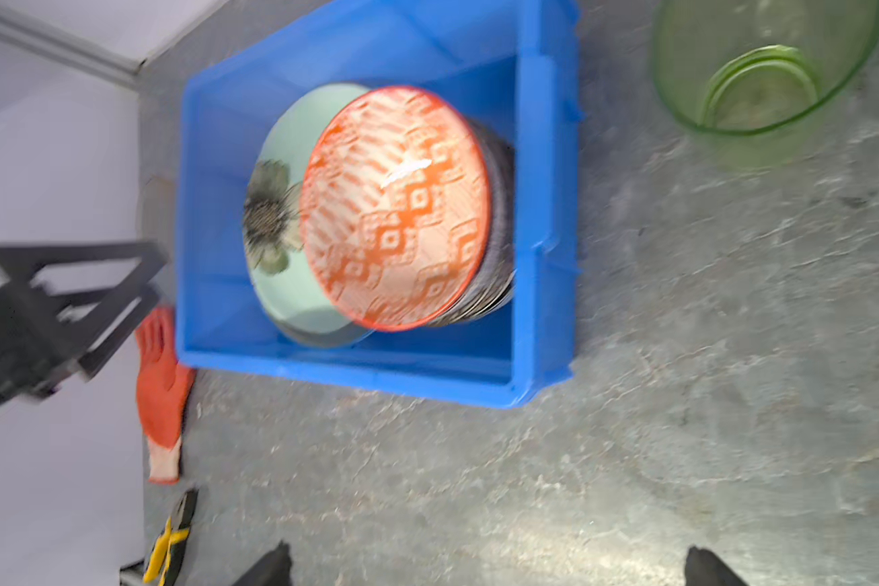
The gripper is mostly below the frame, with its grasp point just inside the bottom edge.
> Robot: what's my move to the blue plastic bin @ (460, 25) in my own frame, on all axes?
a: left 0.6 inches, down 4.5 inches, forward 11.8 inches b: left 0.6 inches, up 4.5 inches, forward 11.8 inches
b
